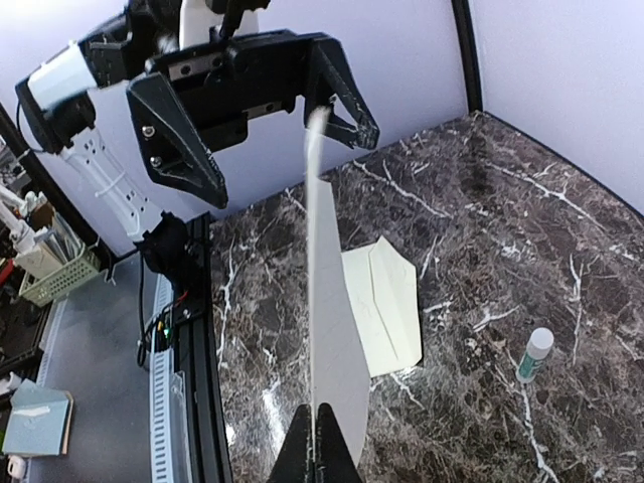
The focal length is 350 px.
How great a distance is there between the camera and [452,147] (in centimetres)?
66.5

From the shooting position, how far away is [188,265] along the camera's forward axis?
0.59m

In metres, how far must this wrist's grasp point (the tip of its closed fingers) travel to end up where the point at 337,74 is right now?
0.18

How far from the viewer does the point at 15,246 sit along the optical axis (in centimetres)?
98.7

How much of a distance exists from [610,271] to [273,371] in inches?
19.35

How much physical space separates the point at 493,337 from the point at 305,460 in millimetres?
382

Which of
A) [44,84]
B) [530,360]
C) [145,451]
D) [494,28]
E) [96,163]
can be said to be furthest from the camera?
[494,28]

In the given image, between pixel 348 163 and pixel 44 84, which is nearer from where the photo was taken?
pixel 44 84

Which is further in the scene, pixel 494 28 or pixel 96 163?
pixel 494 28

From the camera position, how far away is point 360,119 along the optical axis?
0.19 metres

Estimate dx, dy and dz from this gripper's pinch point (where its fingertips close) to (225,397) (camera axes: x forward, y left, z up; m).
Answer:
(0.336, 0.119, -0.160)

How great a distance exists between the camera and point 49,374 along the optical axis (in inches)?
22.32

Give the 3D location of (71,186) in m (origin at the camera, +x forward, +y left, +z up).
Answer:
(0.649, 0.548, 0.127)

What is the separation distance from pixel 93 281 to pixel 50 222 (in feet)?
1.98

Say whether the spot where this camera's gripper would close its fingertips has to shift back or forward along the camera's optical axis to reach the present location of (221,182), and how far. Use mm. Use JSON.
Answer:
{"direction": "forward", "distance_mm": 51}

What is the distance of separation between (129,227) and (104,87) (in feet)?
0.91

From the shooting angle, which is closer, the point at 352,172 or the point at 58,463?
the point at 58,463

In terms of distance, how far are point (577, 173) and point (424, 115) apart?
396 millimetres

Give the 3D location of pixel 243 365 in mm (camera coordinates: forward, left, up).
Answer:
(461, 98, -174)

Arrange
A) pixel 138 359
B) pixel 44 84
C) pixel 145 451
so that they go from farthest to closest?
1. pixel 138 359
2. pixel 145 451
3. pixel 44 84

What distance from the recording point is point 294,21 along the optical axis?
1.901 feet

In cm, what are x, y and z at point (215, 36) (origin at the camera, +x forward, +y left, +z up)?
(18.7, 6.1, 13.0)

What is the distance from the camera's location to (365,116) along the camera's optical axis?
0.18m

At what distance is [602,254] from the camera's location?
376 millimetres

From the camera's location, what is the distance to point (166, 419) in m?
0.42

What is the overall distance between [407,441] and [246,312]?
1.027ft

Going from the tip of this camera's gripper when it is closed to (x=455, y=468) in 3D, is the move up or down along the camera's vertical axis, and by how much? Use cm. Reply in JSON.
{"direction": "down", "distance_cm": 18.0}
